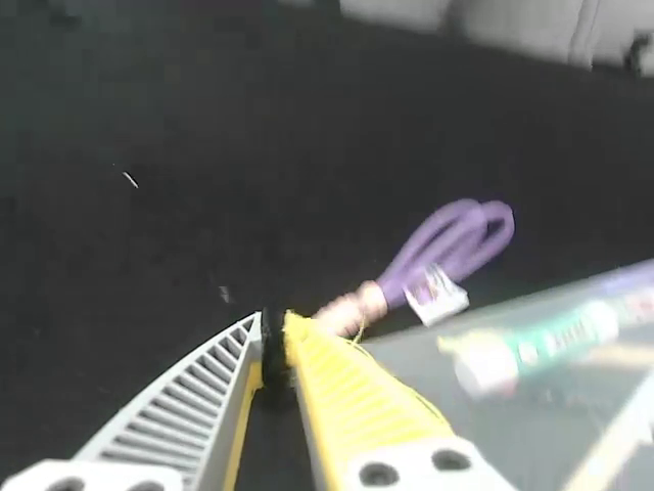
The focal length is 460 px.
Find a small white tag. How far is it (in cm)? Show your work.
Pixel: (436, 292)
Endpoints: (422, 277), (450, 316)
Apparent span = √((450 − 422)² + (316 − 277)²) = 48 px
Physical span ≈ 2.6 cm
Distance from the camera = focal length × physical span ÷ apparent span = 460 × 2.6 ÷ 48 = 24.9 cm
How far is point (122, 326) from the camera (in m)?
0.235
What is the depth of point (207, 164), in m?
0.299
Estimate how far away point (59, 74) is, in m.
0.338
